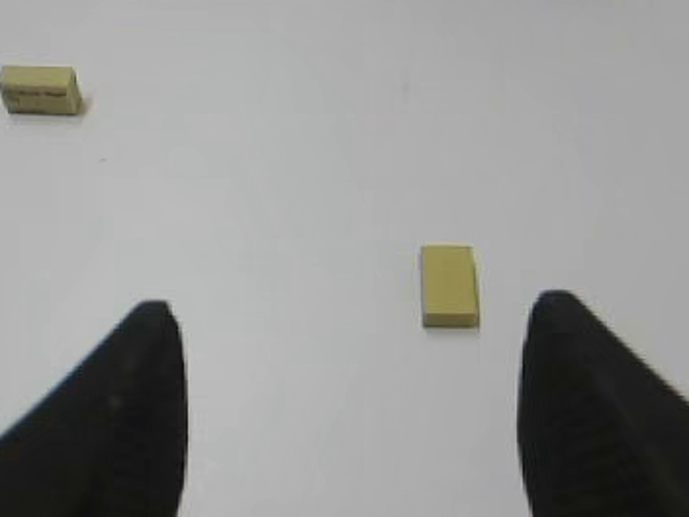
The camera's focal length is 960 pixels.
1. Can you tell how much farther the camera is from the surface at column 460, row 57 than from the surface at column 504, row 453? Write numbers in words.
Eleven centimetres.
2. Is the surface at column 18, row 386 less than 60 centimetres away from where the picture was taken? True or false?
True.
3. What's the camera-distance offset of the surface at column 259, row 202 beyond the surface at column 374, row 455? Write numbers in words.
Six centimetres.
